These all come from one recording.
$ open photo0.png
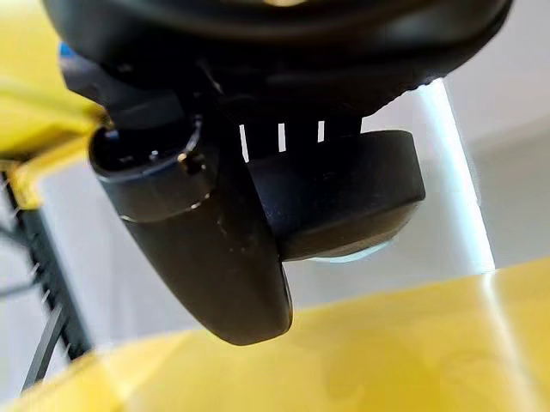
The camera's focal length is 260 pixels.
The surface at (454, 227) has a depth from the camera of 29 cm.
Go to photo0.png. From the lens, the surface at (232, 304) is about 7 cm away.
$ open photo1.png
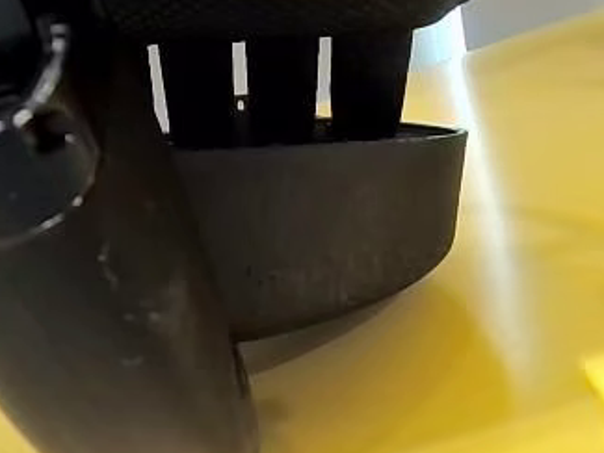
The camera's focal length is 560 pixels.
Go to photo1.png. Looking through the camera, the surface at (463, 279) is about 14 cm away.
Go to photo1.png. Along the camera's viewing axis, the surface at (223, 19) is 7 cm out.
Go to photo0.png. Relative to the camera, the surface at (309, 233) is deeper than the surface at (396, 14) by 4 cm.
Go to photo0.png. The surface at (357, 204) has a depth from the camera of 8 cm.
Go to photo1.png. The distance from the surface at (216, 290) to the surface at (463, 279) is 9 cm.
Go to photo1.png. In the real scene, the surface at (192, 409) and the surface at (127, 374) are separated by 1 cm, point to point.
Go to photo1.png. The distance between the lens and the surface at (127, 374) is 6 cm.
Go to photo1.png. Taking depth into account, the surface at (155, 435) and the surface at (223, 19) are 5 cm apart.
